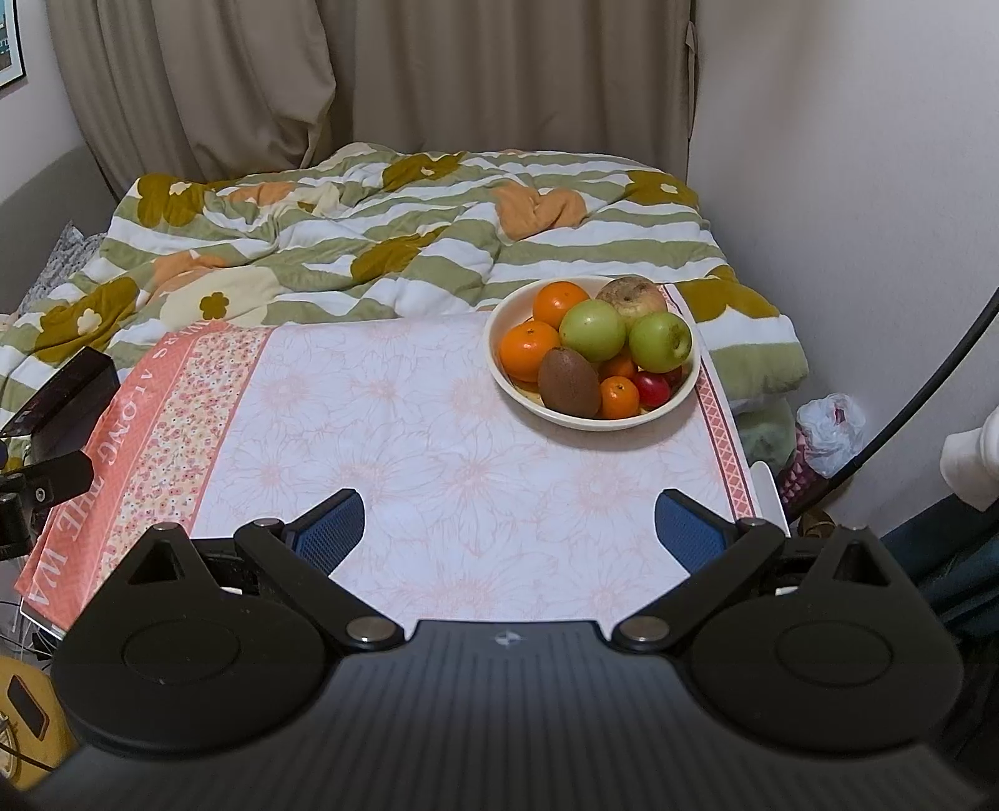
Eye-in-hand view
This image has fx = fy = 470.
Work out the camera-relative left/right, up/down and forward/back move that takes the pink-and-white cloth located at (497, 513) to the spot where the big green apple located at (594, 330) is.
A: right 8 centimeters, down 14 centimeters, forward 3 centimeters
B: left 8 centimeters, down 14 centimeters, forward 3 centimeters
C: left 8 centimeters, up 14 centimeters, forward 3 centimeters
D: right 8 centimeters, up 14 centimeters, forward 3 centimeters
D
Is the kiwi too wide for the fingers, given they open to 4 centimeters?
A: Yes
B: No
A
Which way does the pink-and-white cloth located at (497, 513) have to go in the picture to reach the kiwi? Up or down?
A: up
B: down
A
